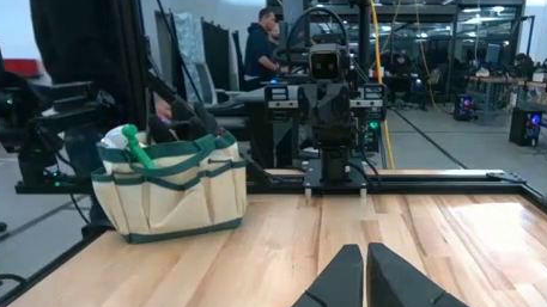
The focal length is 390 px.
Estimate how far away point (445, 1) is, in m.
5.714
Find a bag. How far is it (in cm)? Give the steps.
Pixel: (175, 201)
Edge pixels: (96, 195), (245, 183)
Size in pixels = √((245 - 96)² + (195 - 183)²) = 149 px
Real size ≈ 20.1 cm
Distance from the camera = focal length × real size / size in pixels = 390 × 20.1 / 149 = 52.6 cm
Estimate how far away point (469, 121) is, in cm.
639.8
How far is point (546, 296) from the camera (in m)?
0.425
